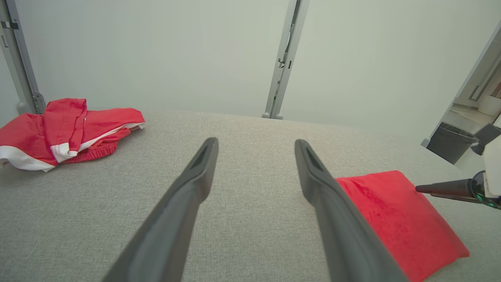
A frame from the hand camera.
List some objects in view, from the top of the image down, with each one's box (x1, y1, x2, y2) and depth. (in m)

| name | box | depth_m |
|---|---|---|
| red and white jacket | [0, 98, 146, 172] | 0.290 |
| dark gray bin | [427, 122, 477, 164] | 1.160 |
| red folded cloth | [337, 171, 469, 282] | 0.262 |

